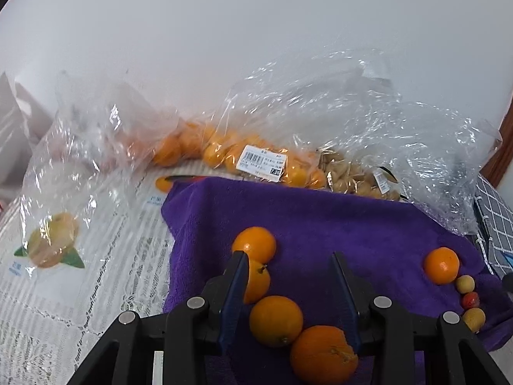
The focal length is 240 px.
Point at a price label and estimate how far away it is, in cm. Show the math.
Pixel: (262, 162)
Opposite edges: (239, 157), (284, 170)
Size in pixels = √((284 - 239)² + (170 - 157)²) = 47 px
True size ≈ 5.9 cm
Distance from the camera = focal length · true size / size in pixels = 240 · 5.9 / 47 = 30.1 cm
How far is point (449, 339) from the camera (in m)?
0.053
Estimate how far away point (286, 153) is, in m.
0.305
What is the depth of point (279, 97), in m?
0.322
